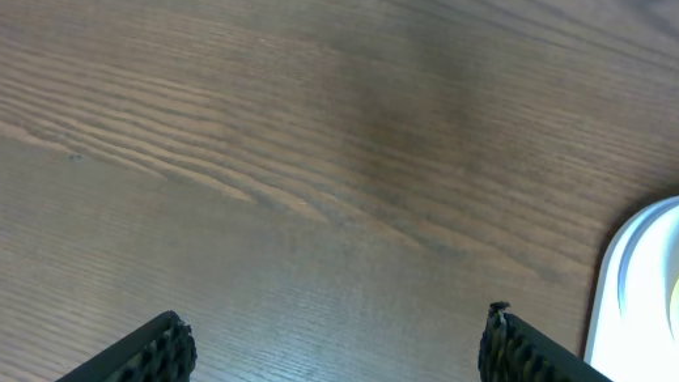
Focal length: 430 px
Is the point at <165, 12> or the point at <114, 334> the nearer one? Answer: the point at <114, 334>
Which is the far one, the point at <458, 308> or the point at <509, 330>? Answer: the point at <458, 308>
From where this photo was taken, how far away is the point at <170, 58>? Answer: approximately 357 millimeters
distance camera the point at <543, 179> Answer: approximately 327 millimeters
I'd like to know the distance between the point at <543, 179> and the point at <170, 58>. Answer: approximately 319 millimeters
Depth reading at the point at <458, 90>? Answer: approximately 344 millimeters
